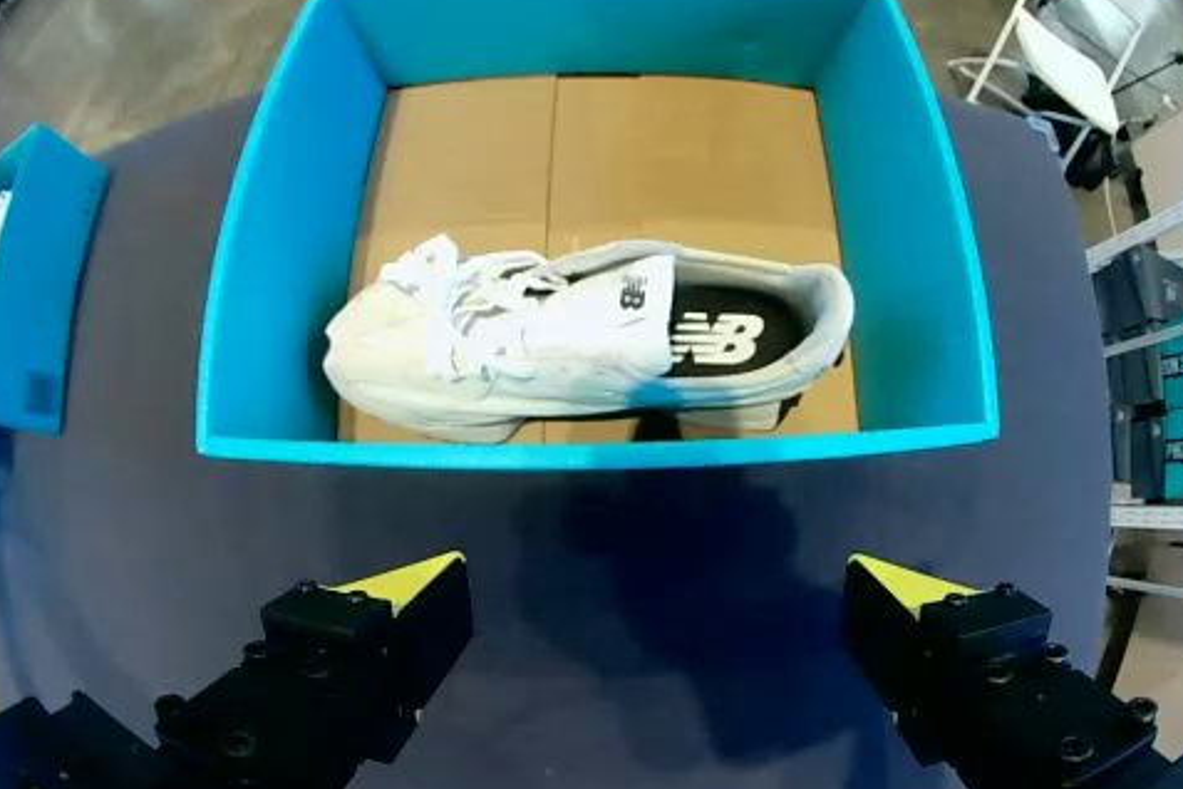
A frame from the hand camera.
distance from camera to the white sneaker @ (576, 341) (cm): 22
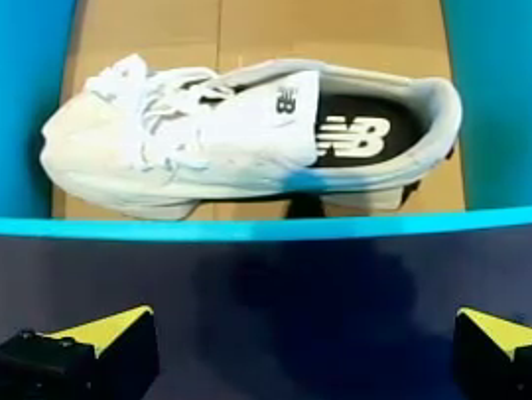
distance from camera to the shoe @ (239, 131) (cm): 22
